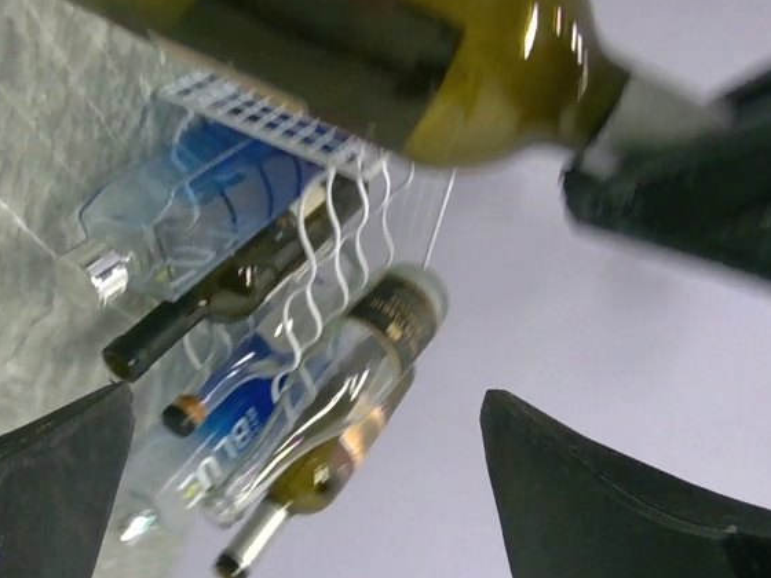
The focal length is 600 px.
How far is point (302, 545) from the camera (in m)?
0.74
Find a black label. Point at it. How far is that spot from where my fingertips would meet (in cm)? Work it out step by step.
Where the fingertips would meet: at (303, 398), depth ~ 14.9 cm
Black label: at (394, 308), depth ~ 52.7 cm
Ahead = object depth - fingertip depth = 52.7 - 14.9 = 37.8 cm
Right of the fingertips ~ 6.6 cm
Down from the fingertips ~ -3.1 cm
Total distance = sqrt(ahead**2 + right**2 + down**2) = sqrt(37.8**2 + 6.6**2 + (-3.1)**2) = 38.5 cm
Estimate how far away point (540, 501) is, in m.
0.11
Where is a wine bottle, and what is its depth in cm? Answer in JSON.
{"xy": [304, 490], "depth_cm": 52.2}
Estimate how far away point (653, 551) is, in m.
0.07
